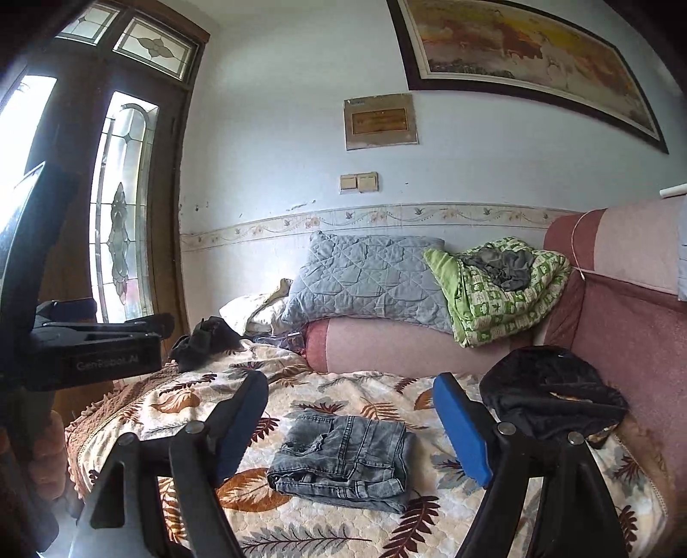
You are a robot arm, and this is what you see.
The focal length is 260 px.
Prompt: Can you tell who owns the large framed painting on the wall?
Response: No, the photo can't show that.

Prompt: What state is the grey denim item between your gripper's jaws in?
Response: It is folded into a compact bundle.

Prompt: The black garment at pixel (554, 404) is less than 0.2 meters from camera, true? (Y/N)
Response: N

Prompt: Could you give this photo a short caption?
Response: Gripper facing clothing on a leaf-patterned cover

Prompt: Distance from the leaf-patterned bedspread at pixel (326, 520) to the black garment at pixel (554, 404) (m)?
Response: Best guess: 0.52 meters.

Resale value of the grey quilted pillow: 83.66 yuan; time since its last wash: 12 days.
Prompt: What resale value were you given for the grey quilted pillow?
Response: 83.66 yuan

